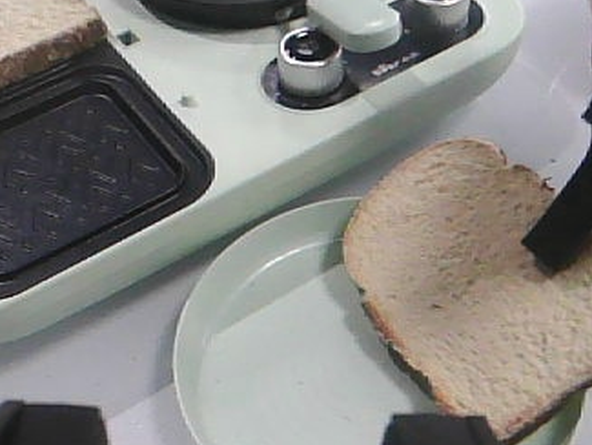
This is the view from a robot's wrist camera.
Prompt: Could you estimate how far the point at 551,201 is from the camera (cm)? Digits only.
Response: 40.8

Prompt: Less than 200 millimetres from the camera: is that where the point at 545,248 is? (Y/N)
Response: N.

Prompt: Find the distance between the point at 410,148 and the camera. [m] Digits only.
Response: 0.520

